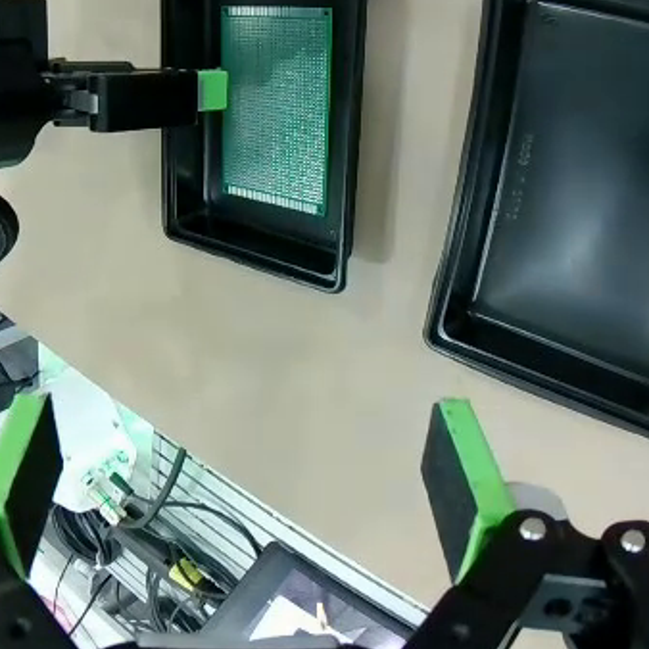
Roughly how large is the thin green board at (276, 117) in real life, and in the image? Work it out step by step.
Actual size ≈ 11.9 cm
Edges: (276, 6), (276, 204)
Size in pixels = 204 - 6 = 198 px
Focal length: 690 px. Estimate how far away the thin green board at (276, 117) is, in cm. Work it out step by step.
Depth = focal length × actual size / size in pixels = 690 × 11.9 / 198 = 41.5 cm
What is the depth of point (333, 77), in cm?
37.1
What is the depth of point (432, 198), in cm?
35.1
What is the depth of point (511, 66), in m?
0.296
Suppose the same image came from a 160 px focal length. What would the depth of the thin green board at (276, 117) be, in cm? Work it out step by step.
Depth = focal length × actual size / size in pixels = 160 × 11.9 / 198 = 9.6 cm
